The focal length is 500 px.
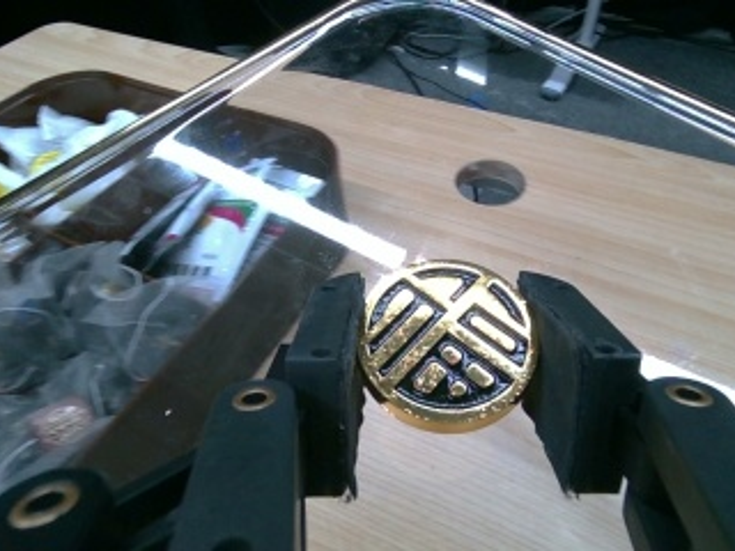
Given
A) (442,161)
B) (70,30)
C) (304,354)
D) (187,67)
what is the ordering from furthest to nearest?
(70,30), (187,67), (442,161), (304,354)

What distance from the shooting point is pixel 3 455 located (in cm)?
20.0

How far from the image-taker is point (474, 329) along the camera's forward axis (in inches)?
3.54

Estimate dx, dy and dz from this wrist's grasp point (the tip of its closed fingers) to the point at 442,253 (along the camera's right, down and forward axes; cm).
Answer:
(3.2, -2.2, 20.3)

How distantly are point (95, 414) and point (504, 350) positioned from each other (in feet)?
0.616

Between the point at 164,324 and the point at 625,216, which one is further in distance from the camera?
the point at 625,216

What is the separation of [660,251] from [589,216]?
0.160 ft

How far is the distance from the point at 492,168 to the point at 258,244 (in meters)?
0.195

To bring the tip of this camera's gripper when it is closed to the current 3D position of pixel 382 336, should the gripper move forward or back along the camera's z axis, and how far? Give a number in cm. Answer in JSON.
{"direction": "back", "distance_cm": 2.0}

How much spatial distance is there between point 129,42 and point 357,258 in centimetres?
40.8

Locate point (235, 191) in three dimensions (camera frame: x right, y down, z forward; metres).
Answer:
(-0.076, -0.049, 0.293)

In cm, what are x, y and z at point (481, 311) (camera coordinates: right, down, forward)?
(2.1, 0.7, 9.1)

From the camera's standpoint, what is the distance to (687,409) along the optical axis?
0.062 metres

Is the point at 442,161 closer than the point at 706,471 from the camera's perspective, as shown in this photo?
No

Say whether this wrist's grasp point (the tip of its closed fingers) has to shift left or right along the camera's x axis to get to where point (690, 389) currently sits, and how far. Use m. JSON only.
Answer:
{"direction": "right", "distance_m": 0.029}

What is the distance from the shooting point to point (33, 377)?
0.733ft

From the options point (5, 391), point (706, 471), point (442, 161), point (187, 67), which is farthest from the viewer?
point (187, 67)

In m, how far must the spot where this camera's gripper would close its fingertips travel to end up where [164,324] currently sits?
0.158

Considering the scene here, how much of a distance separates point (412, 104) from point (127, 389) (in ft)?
1.042

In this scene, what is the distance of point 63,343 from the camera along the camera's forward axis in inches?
9.30

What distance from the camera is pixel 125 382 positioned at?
0.725 feet

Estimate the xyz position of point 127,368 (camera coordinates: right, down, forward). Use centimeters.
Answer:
(-10.5, 4.1, 22.4)

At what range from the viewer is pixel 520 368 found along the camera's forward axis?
0.085 m

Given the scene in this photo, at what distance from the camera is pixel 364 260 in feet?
1.038

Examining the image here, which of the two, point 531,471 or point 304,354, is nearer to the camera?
point 304,354

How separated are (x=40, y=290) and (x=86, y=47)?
410mm

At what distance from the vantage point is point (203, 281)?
0.264 metres
